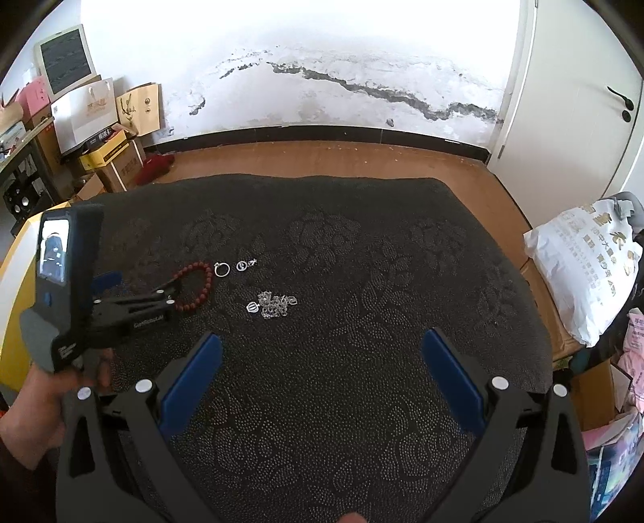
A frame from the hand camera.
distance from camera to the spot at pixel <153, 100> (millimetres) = 1004
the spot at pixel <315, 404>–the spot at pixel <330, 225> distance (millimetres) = 222
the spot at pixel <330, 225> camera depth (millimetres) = 328
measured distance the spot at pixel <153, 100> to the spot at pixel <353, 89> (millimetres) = 1241
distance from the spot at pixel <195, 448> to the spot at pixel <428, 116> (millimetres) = 1706
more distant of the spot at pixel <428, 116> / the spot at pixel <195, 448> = spot at pixel <428, 116>
